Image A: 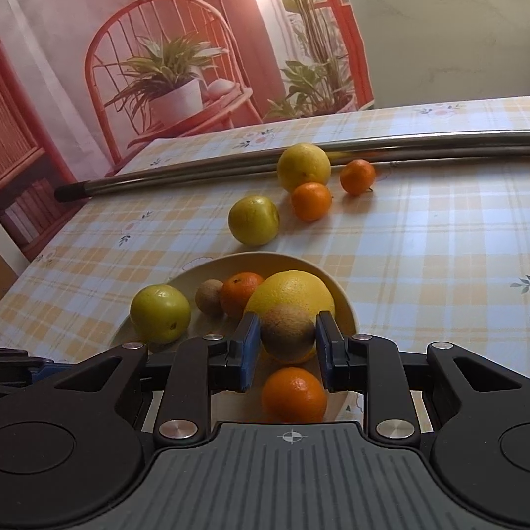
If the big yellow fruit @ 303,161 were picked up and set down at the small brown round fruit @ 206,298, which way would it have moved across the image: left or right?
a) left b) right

a

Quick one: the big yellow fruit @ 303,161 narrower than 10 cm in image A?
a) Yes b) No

a

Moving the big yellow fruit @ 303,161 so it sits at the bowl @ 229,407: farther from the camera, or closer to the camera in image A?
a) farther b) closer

b

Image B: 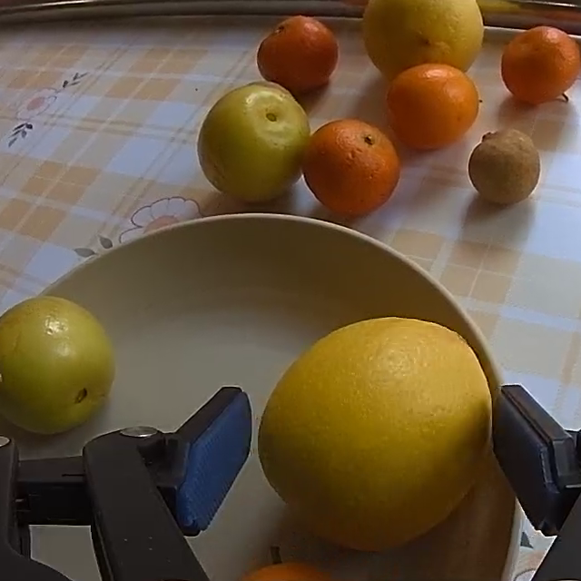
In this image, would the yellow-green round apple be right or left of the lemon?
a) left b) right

a

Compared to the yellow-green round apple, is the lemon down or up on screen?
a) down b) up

a

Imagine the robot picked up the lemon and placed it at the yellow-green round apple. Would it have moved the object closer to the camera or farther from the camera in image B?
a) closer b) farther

b

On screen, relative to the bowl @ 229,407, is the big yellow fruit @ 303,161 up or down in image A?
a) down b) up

b

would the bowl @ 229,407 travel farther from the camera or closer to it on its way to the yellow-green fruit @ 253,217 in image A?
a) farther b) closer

a

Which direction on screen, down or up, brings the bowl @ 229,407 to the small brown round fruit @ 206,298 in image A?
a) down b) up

b

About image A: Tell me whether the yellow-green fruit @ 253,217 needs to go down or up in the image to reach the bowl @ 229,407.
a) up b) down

b

